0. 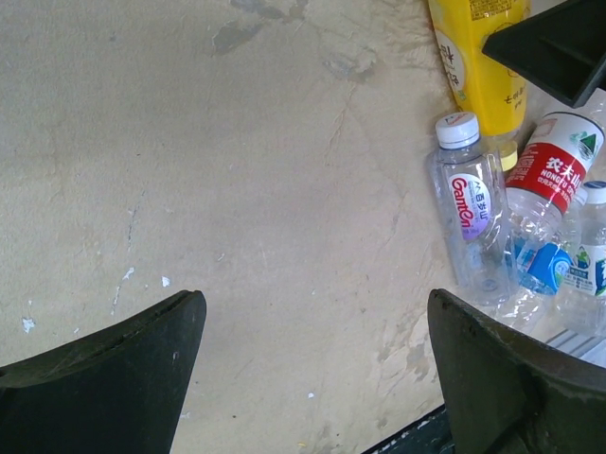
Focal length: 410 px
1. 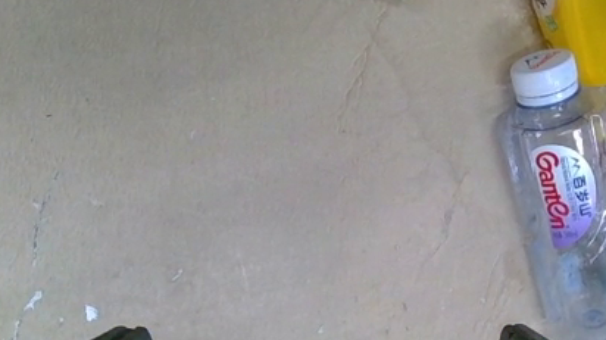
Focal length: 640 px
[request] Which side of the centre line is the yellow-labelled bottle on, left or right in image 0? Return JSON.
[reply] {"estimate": "right"}
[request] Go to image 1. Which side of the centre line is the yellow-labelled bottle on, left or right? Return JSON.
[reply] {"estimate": "right"}
